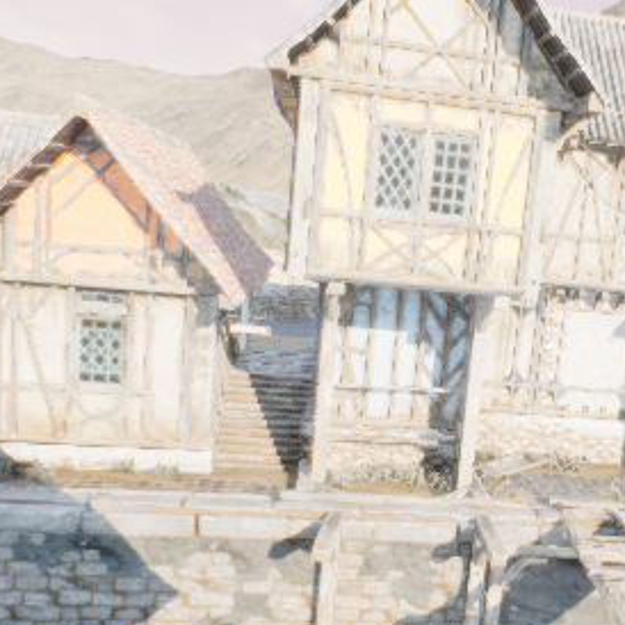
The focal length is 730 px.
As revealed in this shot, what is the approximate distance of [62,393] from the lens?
46.3 feet

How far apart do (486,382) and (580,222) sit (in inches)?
157

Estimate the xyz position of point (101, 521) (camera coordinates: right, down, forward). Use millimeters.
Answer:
(-3198, 3292, 12259)

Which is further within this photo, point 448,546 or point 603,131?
point 603,131

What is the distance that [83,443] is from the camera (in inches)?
558

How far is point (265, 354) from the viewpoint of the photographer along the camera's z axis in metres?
18.3

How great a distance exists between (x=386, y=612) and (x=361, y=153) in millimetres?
7756

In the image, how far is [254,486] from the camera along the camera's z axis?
533 inches

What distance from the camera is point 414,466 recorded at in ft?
46.6

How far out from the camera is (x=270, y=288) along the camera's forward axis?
3443 centimetres

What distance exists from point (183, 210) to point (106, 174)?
1.42m

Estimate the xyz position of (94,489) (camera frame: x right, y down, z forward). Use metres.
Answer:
(-3.49, 2.95, 12.99)

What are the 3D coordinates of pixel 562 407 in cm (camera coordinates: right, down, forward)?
(566, 213, 1571)

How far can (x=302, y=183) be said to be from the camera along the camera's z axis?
11578 mm

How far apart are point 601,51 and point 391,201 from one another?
24.6 feet

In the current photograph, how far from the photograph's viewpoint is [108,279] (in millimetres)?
13615

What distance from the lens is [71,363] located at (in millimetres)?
13998

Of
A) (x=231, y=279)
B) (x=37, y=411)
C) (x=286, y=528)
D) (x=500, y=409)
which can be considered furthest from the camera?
(x=500, y=409)

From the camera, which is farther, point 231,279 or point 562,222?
point 562,222

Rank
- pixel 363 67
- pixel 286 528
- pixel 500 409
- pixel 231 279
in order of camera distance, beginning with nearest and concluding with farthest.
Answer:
pixel 363 67, pixel 286 528, pixel 231 279, pixel 500 409

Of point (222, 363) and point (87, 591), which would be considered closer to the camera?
point (87, 591)

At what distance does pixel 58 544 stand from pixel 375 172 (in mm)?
7731

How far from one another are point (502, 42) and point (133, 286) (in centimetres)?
749
